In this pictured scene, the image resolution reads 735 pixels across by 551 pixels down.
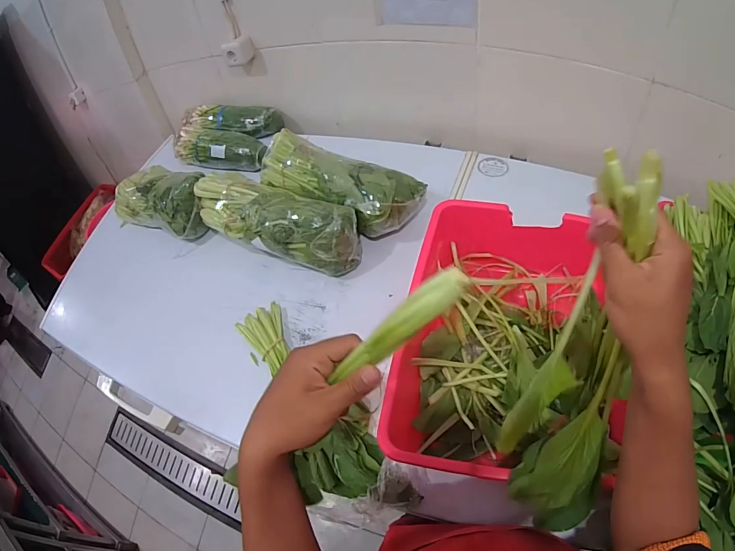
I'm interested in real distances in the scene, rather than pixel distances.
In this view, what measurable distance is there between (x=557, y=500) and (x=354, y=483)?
32.0 cm

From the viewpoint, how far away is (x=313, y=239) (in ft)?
2.548

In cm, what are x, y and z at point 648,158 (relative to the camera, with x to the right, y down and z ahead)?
(16.9, -7.8, 20.2)

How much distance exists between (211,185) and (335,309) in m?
0.421

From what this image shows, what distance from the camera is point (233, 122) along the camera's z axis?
1165 mm

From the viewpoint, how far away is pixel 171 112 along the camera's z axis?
4.212 feet

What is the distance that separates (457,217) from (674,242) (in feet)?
1.602

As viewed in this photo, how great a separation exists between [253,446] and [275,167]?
29.19 inches

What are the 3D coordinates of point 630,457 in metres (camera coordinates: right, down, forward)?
(0.222, 0.158, 0.275)

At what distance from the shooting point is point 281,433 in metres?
0.317

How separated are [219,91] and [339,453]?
1159mm

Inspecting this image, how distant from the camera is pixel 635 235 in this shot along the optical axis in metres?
0.226

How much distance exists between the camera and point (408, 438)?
1.939 ft

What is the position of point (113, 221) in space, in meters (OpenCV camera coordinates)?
(-0.858, -0.192, 1.162)

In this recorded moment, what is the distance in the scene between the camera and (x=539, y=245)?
28.33 inches

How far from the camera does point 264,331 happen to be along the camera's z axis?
0.767 meters

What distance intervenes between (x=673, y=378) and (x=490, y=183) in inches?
31.27

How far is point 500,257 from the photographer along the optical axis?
0.744m
